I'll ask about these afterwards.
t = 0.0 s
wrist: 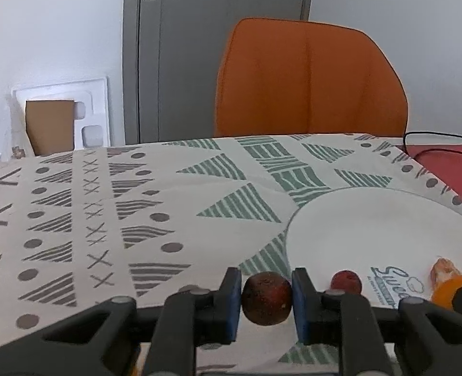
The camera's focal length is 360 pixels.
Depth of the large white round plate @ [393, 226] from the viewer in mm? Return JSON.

{"answer_mm": 316}

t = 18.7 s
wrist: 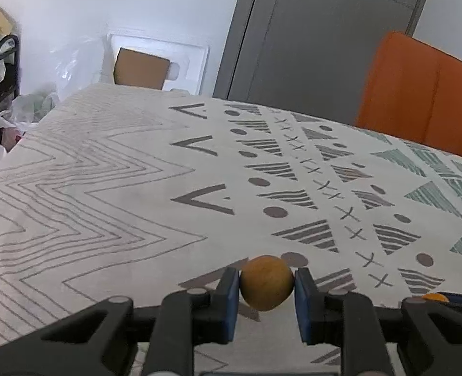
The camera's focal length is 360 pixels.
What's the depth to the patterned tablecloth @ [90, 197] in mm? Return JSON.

{"answer_mm": 238}

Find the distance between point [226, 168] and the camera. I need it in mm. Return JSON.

{"answer_mm": 308}

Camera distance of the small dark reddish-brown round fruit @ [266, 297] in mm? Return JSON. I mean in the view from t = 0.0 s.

{"answer_mm": 126}

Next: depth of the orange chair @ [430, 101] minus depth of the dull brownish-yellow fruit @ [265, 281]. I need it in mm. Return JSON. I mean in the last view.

{"answer_mm": 613}

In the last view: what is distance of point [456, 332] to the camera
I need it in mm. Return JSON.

{"answer_mm": 73}

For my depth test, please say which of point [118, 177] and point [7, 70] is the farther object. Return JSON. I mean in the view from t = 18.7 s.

{"answer": "point [7, 70]"}

